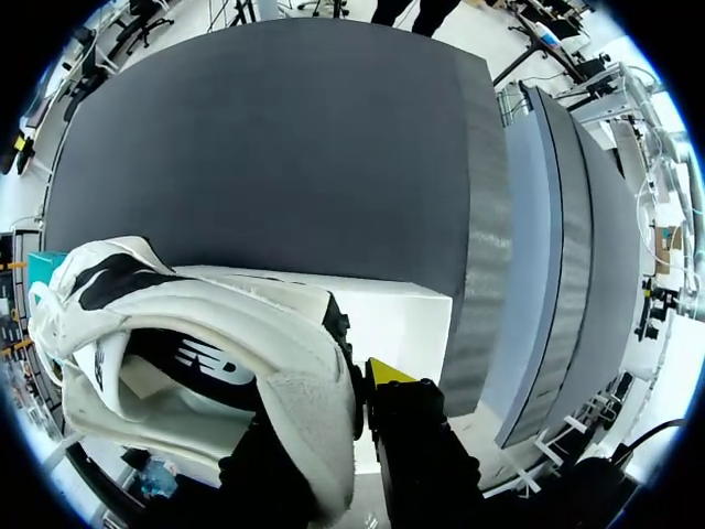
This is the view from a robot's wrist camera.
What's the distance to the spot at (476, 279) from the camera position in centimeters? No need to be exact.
41 cm

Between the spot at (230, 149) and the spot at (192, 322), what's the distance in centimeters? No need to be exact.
40 cm

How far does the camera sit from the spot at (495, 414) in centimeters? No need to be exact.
59 cm

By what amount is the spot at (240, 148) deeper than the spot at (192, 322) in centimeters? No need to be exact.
28 cm

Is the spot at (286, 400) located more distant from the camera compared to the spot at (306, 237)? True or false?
false

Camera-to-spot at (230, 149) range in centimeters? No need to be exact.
35 cm

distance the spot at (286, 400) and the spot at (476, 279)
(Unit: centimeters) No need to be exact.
44 cm

